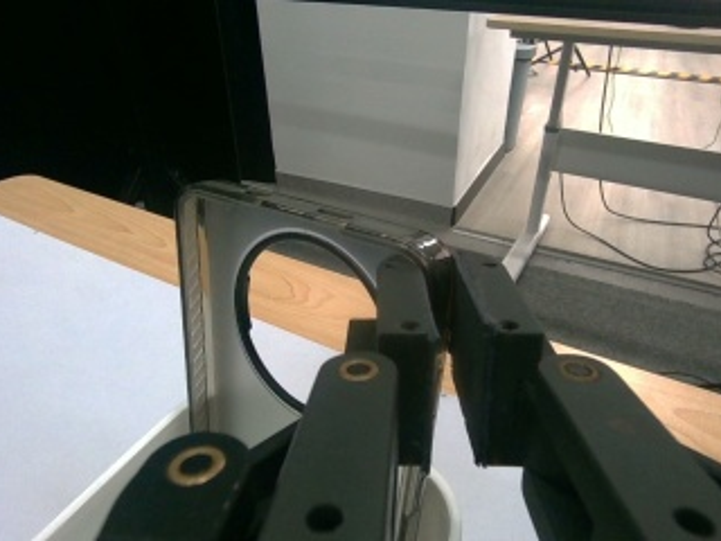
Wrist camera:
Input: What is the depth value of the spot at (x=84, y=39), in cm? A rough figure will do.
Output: 124
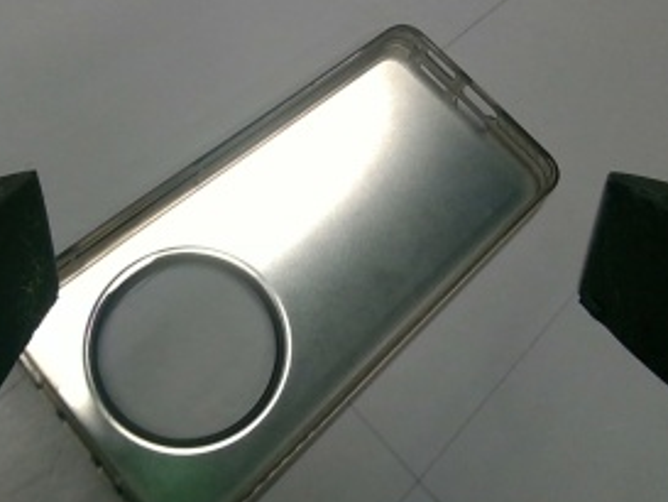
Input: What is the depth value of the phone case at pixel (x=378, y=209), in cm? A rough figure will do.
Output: 17
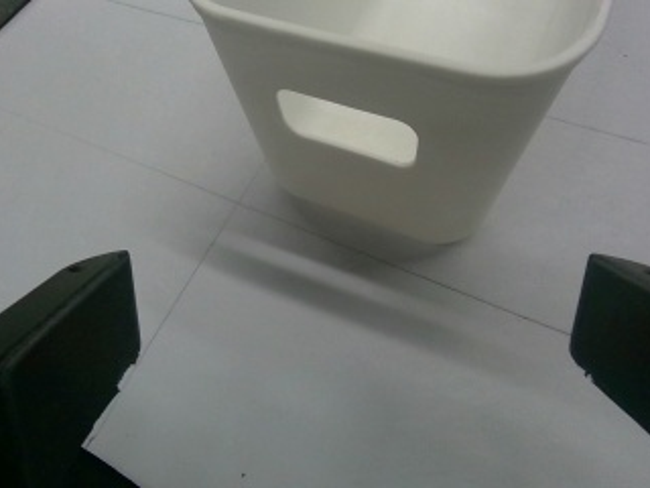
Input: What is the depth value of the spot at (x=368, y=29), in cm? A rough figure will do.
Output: 22
